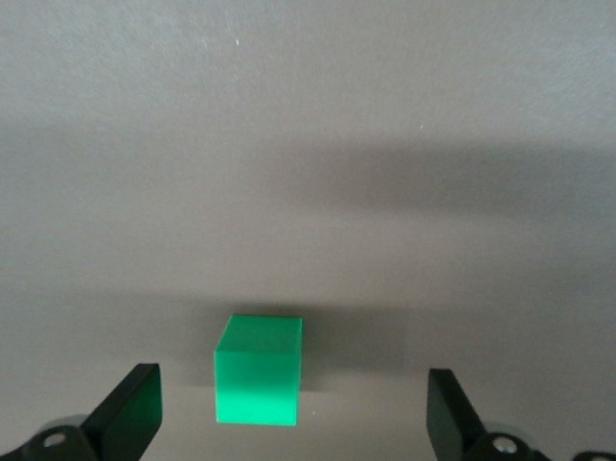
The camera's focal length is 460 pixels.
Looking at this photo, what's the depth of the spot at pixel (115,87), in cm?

19

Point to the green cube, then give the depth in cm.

(258,370), 19 cm

